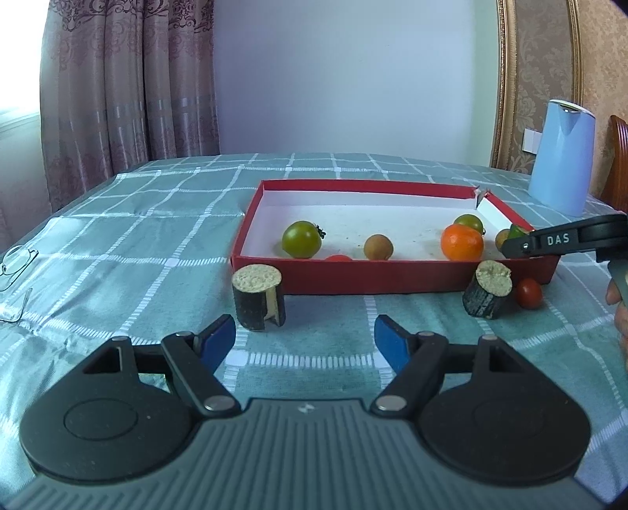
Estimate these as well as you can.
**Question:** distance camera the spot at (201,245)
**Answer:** 0.287 metres

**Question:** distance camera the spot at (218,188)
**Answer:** 0.441 metres

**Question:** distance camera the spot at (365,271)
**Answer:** 0.209 metres

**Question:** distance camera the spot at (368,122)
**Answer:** 1.098 metres

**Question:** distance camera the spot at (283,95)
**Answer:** 1.130 metres

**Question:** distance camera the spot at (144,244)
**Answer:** 0.290 metres

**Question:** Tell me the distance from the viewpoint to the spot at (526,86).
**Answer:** 0.728 metres

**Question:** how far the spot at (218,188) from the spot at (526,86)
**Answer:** 1.126 metres

